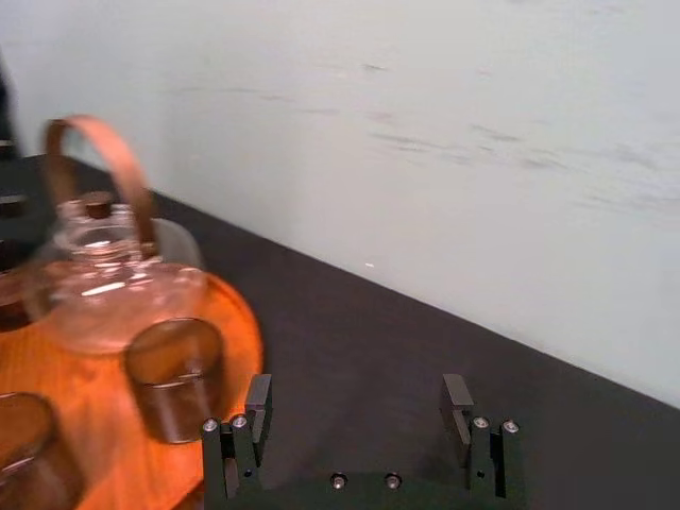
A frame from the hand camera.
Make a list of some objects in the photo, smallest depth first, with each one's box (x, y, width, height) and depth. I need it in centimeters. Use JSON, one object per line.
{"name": "brown glass cup", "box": [0, 393, 84, 117], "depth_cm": 21.4}
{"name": "round wooden tray", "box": [0, 275, 264, 235], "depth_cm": 26.8}
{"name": "brown glass cup", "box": [124, 319, 101, 124], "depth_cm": 31.6}
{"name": "glass teapot", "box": [23, 116, 183, 238], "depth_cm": 32.9}

